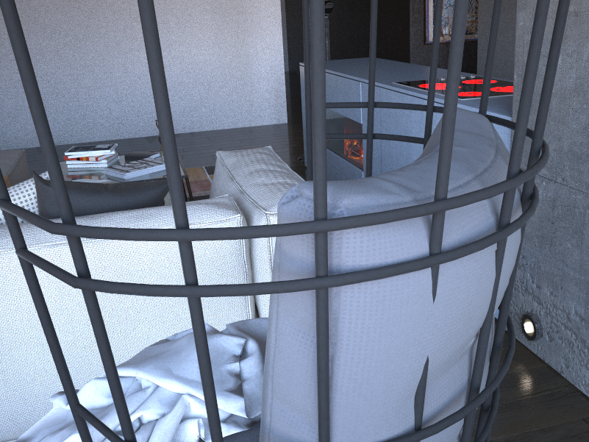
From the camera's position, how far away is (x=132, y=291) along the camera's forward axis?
60 centimetres

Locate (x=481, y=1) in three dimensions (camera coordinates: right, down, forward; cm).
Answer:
(192, -226, 660)

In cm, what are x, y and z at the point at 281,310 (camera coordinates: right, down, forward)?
(-1, 9, 67)

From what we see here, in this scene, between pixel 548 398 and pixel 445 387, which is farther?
pixel 548 398

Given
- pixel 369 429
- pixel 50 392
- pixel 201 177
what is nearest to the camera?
pixel 369 429

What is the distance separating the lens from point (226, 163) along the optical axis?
2792 mm

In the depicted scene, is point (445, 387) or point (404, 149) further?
point (404, 149)

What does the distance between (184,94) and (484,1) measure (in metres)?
3.26

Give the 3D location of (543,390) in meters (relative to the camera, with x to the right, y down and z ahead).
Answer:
(0.83, 0.57, 2.17)

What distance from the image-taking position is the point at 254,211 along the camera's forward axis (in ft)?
7.11

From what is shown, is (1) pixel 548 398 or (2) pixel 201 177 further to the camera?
(2) pixel 201 177

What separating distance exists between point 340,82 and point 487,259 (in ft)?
11.7

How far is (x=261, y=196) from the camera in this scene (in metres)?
2.22

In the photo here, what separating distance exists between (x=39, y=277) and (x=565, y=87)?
1.69 metres

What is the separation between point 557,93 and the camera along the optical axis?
204cm

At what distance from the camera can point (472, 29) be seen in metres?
7.52

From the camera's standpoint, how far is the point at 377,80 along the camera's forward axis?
3.63 m

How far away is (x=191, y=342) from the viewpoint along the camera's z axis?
1009mm

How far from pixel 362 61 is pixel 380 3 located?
3662 mm

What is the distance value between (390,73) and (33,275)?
345 cm

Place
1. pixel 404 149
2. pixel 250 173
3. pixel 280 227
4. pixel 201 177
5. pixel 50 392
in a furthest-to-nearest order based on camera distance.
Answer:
pixel 201 177 → pixel 404 149 → pixel 250 173 → pixel 50 392 → pixel 280 227

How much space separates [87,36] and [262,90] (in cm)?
187

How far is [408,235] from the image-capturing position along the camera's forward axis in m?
0.62
